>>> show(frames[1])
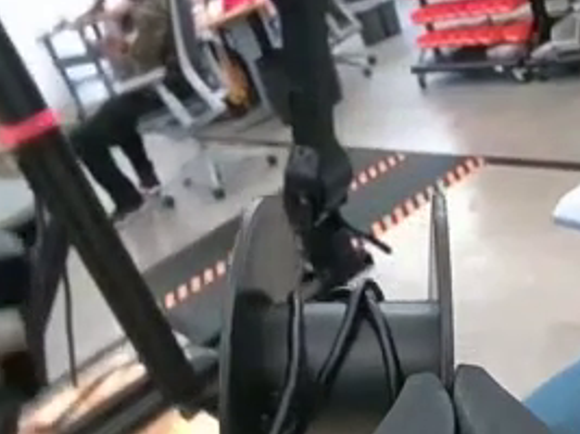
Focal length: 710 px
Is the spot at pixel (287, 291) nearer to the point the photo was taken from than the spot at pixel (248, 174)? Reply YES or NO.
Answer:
YES
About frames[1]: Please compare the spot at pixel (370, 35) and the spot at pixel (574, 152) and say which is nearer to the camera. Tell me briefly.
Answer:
That's the spot at pixel (574, 152).
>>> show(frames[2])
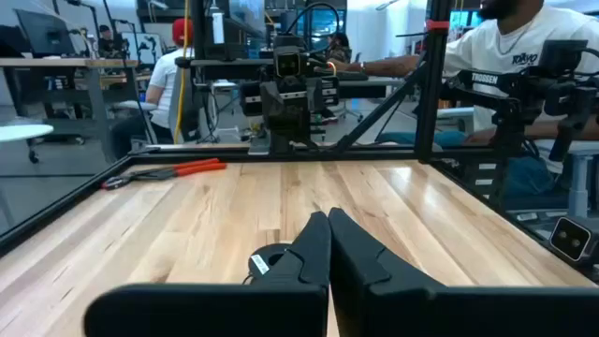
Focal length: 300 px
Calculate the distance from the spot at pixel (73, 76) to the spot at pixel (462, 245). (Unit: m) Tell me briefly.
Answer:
Estimated: 4.26 meters.
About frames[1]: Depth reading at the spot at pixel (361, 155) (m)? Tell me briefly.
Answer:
I'd estimate 3.83 meters.
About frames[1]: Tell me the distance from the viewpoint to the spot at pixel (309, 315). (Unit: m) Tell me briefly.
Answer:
Close to 0.12 meters.
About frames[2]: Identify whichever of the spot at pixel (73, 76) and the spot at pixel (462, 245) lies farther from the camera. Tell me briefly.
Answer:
It would be the spot at pixel (73, 76).
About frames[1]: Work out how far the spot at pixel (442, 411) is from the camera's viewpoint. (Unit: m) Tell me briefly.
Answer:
0.08 meters from the camera.
